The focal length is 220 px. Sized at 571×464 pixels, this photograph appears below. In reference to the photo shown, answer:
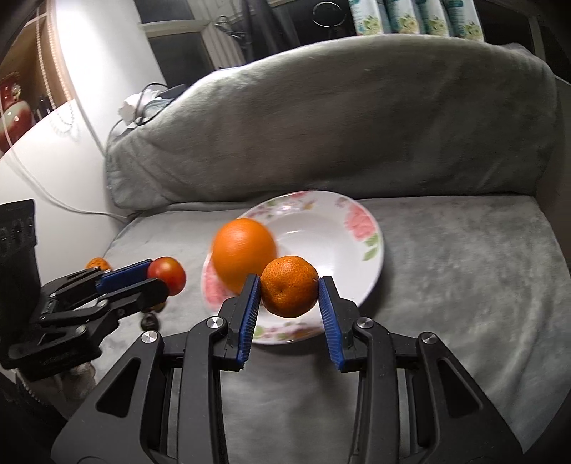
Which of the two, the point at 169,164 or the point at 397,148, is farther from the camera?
the point at 169,164

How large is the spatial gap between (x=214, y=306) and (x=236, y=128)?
197 mm

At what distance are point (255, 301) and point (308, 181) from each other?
0.651 ft

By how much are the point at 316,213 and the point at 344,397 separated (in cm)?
18.8

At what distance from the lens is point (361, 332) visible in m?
0.073

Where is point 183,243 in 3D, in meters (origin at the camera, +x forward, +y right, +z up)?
(0.320, -0.164, -0.029)

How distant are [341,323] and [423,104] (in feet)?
0.705

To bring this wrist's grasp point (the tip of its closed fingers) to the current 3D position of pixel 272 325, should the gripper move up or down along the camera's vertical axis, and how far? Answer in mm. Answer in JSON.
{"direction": "down", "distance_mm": 43}

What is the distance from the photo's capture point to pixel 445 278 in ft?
0.504

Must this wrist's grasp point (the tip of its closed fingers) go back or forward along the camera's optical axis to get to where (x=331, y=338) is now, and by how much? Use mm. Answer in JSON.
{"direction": "back", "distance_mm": 47}

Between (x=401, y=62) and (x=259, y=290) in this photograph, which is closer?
(x=259, y=290)

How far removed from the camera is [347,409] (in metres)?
0.108

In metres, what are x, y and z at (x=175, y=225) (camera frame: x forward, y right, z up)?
(0.370, -0.206, 0.000)

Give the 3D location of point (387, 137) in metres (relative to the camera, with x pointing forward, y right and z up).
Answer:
(0.205, 0.107, 0.094)

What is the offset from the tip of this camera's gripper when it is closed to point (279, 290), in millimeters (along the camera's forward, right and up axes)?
(-14, -5, 2)

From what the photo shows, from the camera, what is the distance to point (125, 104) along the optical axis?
0.984 ft

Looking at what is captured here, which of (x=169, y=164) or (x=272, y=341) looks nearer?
(x=272, y=341)

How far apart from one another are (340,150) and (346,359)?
0.215 metres

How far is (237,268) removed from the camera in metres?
0.176

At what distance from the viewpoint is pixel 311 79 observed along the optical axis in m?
0.184

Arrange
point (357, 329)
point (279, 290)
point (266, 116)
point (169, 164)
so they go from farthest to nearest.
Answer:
point (169, 164), point (266, 116), point (279, 290), point (357, 329)

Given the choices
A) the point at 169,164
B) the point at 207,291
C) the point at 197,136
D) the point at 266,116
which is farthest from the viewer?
the point at 169,164

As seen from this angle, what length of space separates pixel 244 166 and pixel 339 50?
0.606 ft

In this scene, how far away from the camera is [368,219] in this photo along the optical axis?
0.649 ft

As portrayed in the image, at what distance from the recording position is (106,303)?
9.4 centimetres

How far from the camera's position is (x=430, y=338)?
6.2 centimetres

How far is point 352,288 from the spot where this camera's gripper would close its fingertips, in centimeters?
6.1
